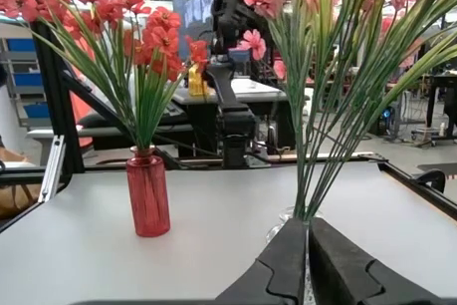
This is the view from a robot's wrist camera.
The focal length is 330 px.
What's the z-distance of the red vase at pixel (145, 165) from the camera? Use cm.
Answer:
about 47.2 cm
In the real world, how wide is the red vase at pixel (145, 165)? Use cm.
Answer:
about 5.1 cm
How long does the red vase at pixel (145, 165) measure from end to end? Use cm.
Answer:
about 12.8 cm
